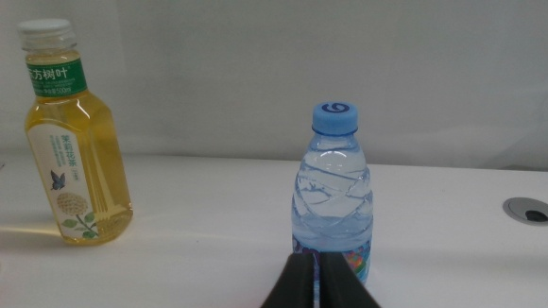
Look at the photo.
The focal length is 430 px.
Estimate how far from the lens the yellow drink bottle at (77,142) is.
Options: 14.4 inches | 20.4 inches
14.4 inches
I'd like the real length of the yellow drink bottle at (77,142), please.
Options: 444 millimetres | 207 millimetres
207 millimetres
